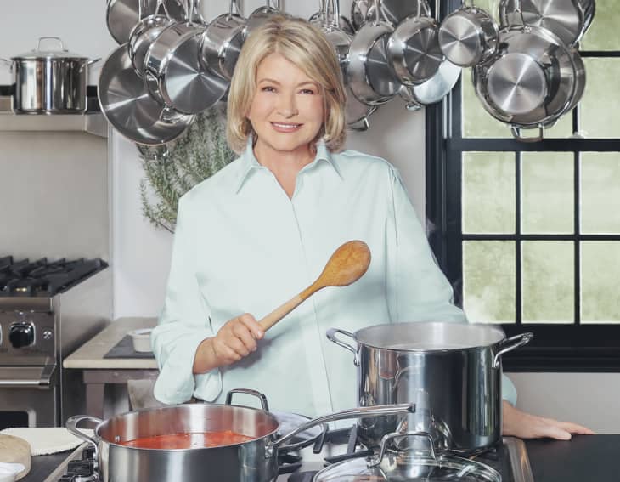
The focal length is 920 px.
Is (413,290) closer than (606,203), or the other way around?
(413,290)

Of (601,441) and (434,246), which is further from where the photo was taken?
(434,246)

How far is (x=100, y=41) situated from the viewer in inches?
125

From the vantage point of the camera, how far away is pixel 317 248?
174 cm

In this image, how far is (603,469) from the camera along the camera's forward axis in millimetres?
1297

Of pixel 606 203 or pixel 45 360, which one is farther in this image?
pixel 606 203

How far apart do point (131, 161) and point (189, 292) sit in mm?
1588

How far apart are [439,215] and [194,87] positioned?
1.10 m

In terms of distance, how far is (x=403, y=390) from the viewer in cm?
116

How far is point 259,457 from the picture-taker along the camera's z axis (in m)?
1.04

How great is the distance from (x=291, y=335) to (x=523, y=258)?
180 cm

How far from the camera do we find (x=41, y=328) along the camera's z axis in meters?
2.63

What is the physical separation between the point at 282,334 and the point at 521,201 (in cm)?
180

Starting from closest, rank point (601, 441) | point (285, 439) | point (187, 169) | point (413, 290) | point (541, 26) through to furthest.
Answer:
point (285, 439) → point (601, 441) → point (413, 290) → point (541, 26) → point (187, 169)

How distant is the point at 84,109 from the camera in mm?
3082

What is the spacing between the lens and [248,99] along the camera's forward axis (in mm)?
1705

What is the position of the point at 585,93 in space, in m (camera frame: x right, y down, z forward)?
(0.98, -0.52, 3.24)

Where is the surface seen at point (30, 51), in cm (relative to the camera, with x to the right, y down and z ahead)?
(-93, -63, 306)

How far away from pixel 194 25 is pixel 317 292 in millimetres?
1193

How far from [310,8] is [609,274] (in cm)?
142

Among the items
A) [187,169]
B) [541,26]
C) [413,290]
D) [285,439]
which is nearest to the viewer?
[285,439]

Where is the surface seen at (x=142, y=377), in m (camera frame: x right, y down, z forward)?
(-0.49, 0.40, 2.67)

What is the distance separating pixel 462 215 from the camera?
3.30m
